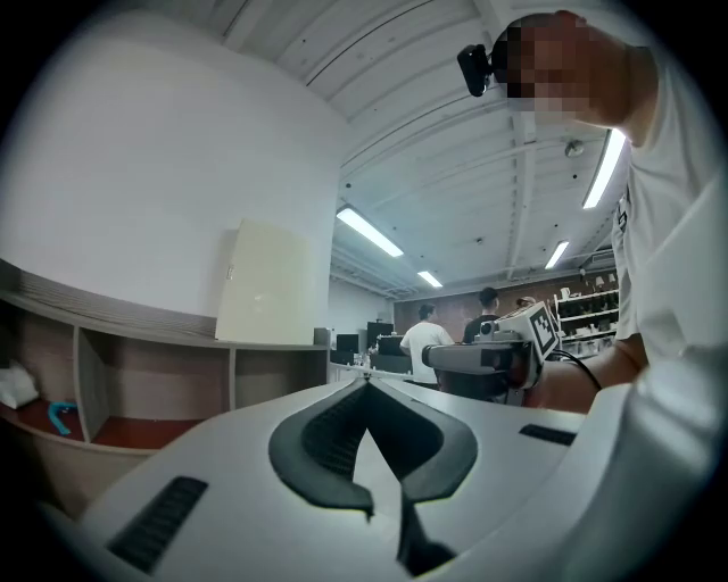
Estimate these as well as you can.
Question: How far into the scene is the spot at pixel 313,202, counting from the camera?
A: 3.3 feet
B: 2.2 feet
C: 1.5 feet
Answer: B: 2.2 feet

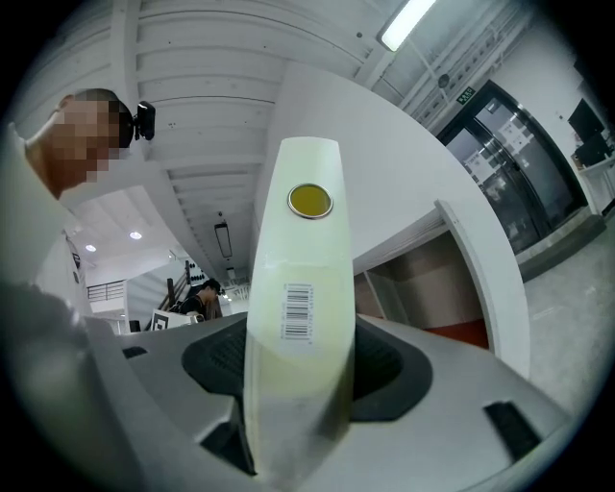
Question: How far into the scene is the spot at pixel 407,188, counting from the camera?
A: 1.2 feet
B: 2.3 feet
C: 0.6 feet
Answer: A: 1.2 feet

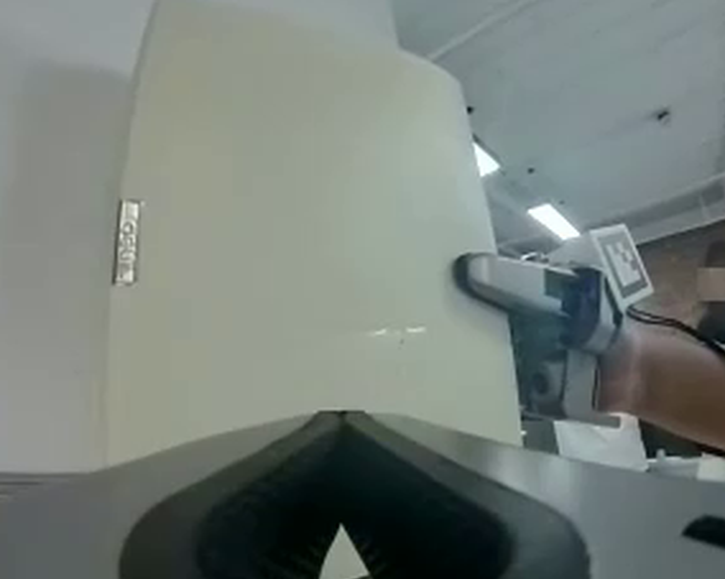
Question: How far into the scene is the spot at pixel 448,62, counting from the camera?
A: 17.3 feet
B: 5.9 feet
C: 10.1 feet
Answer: B: 5.9 feet

